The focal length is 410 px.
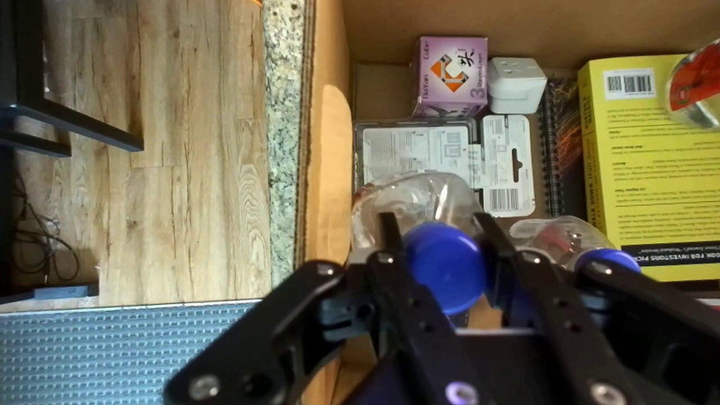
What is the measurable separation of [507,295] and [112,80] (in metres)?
1.552

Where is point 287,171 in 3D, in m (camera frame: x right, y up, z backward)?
(-0.079, 0.034, -0.432)

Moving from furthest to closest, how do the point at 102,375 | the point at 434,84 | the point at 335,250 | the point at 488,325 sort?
the point at 102,375 → the point at 488,325 → the point at 434,84 → the point at 335,250

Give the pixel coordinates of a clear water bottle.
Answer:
(447, 266)

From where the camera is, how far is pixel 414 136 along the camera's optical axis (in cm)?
40.3

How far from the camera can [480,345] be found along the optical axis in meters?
0.094

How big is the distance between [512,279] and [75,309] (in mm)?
1528

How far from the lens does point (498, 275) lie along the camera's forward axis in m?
0.138

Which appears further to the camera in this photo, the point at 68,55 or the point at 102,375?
the point at 68,55

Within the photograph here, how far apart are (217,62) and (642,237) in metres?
1.314

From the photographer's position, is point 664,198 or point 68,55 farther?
point 68,55

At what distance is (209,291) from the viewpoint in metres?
1.294

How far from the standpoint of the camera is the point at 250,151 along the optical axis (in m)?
1.319

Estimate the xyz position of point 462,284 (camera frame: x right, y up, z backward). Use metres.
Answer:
(0.036, -0.029, -0.148)

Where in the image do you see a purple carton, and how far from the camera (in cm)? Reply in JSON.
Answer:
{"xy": [451, 76], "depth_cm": 36.8}

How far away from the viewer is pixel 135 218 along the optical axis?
4.294ft

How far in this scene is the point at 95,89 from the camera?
4.418 feet

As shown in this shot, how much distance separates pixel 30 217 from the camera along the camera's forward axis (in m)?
1.309

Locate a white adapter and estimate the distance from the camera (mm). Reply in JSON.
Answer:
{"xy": [517, 84], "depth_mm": 372}

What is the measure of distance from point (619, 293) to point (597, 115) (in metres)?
0.329

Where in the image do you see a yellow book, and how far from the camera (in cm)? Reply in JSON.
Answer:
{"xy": [635, 163], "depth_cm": 37.9}
